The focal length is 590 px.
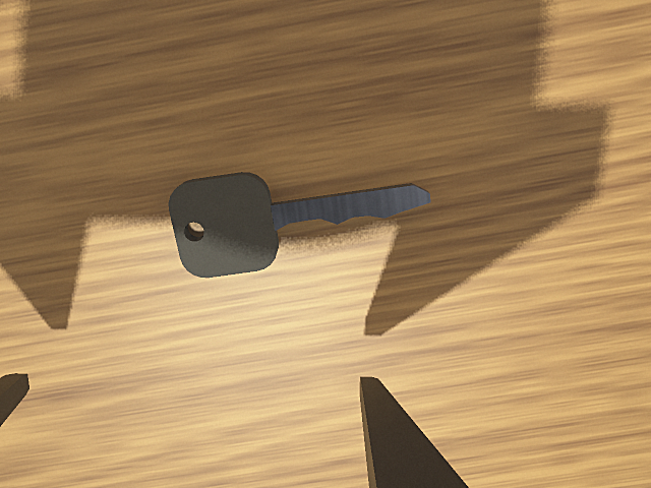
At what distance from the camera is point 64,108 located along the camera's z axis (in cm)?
11.4

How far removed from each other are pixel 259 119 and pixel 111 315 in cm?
5.3

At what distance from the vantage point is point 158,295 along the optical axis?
0.411ft

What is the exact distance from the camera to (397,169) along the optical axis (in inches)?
4.61

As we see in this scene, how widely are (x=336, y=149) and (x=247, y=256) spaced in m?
0.028

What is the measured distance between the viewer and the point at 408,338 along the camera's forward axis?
128mm

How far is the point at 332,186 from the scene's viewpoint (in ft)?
0.387

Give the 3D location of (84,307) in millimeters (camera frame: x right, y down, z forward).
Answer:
(-51, 14, 126)

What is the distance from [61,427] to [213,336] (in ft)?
0.140

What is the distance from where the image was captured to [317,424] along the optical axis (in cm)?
13.4

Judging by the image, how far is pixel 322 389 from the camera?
13.2cm

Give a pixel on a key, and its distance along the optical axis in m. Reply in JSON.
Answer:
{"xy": [256, 220], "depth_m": 0.117}

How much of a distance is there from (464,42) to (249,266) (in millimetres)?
60

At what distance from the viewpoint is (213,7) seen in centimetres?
10.8

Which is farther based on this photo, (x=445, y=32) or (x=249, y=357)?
(x=249, y=357)

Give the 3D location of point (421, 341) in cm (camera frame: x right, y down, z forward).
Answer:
(2.1, 2.1, 12.8)

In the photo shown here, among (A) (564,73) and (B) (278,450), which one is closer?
(A) (564,73)
